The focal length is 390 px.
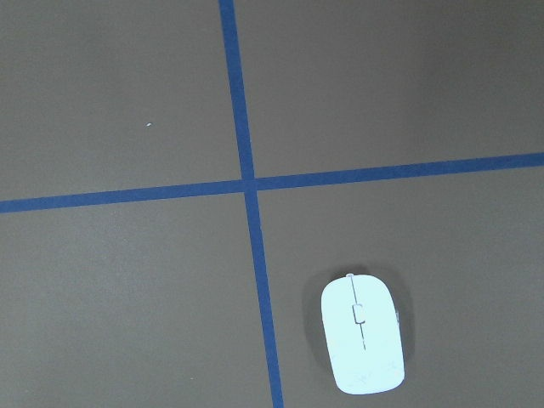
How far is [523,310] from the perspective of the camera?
0.324 meters

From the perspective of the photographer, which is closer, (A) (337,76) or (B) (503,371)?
(A) (337,76)

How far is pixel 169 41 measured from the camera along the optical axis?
27.2cm

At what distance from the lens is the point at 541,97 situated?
27.0 cm

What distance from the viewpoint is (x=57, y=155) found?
30.4 cm

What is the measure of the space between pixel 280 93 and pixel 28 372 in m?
0.351

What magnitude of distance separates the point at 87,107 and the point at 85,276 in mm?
142

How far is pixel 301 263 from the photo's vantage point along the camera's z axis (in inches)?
12.61

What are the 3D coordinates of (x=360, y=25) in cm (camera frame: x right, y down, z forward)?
(5.9, -12.0, 26.3)

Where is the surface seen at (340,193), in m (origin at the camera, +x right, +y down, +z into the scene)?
(0.052, -0.009, 0.300)

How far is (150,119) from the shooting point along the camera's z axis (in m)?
0.290

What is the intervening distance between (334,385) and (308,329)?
0.065 metres

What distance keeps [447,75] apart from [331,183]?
108mm

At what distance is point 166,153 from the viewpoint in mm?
298

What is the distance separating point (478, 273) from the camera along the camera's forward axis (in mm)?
314

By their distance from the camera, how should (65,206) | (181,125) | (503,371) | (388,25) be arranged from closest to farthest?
(388,25) < (181,125) < (65,206) < (503,371)

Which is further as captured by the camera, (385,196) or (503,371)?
(503,371)

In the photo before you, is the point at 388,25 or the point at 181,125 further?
the point at 181,125

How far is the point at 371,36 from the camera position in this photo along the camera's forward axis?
26.4 cm

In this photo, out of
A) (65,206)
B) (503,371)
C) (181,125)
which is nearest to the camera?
(181,125)

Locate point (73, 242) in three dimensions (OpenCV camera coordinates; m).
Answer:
(-0.164, 0.031, 0.325)

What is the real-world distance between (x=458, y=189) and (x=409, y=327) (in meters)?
0.127

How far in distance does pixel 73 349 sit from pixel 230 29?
312 mm
